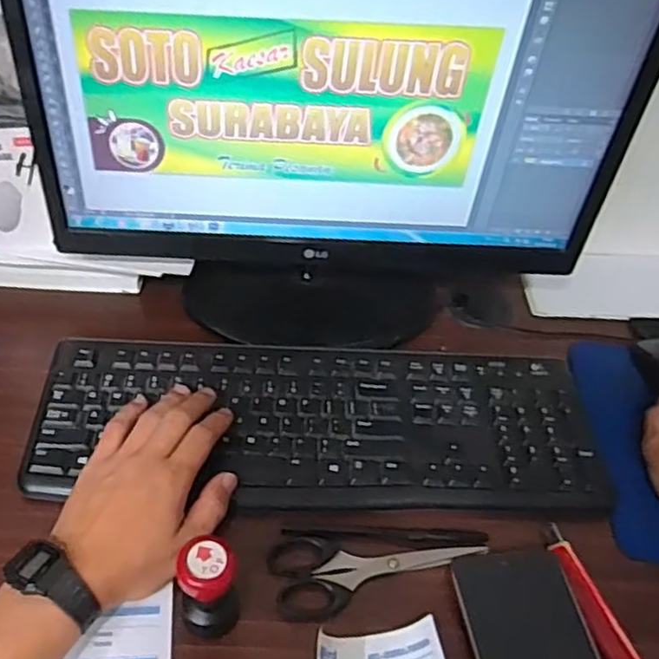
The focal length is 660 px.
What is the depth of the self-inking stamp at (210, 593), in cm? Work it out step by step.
Edges: (204, 536), (210, 638)
True span ≈ 6.2 cm
Span in pixels = √((210 − 204)² + (638 − 536)²) = 102 px
Distance = focal length × true span / span in pixels = 660 × 6.2 / 102 = 40.1 cm
